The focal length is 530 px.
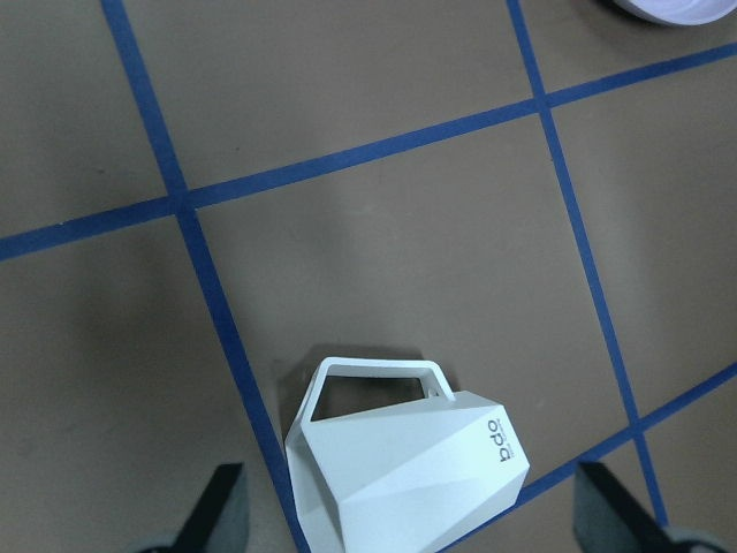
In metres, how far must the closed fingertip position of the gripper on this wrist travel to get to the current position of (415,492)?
0.085

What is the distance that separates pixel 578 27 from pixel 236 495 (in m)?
0.369

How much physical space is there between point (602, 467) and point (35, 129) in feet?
0.891

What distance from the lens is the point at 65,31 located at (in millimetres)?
254

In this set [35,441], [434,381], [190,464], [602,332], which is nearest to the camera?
[35,441]

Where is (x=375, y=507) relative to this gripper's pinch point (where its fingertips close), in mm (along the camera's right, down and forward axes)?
(-11, 40, 66)

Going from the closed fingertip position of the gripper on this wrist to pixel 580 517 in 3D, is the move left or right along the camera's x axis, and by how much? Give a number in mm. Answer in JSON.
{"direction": "right", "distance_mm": 43}

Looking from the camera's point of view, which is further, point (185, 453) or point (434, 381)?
point (434, 381)

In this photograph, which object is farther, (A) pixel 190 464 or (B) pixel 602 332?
(B) pixel 602 332

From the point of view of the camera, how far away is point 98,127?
0.847 feet

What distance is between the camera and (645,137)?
0.387m

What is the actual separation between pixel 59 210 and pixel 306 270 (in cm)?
12.3

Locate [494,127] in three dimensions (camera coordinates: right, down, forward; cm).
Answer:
(7.7, -9.5, 34.1)

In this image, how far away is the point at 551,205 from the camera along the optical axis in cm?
35.6

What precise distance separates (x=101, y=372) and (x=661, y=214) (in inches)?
14.98

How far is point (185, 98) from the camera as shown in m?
0.273

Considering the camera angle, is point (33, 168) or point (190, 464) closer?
point (33, 168)

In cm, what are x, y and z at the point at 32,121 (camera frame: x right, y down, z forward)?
(-15.9, -7.2, 24.8)

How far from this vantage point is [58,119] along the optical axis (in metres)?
0.252

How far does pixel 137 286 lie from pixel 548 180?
0.260 m

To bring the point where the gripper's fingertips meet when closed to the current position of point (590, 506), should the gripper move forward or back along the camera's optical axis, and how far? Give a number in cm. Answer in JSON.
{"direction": "back", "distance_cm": 2.6}

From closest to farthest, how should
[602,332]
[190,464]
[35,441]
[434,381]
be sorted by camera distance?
[35,441] → [190,464] → [434,381] → [602,332]

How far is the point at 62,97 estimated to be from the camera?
0.253 metres

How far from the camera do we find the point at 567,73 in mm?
362

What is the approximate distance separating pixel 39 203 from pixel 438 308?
216 mm

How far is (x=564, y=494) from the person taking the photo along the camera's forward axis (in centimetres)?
35.7

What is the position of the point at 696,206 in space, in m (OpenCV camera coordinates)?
(0.246, -0.053, 0.405)
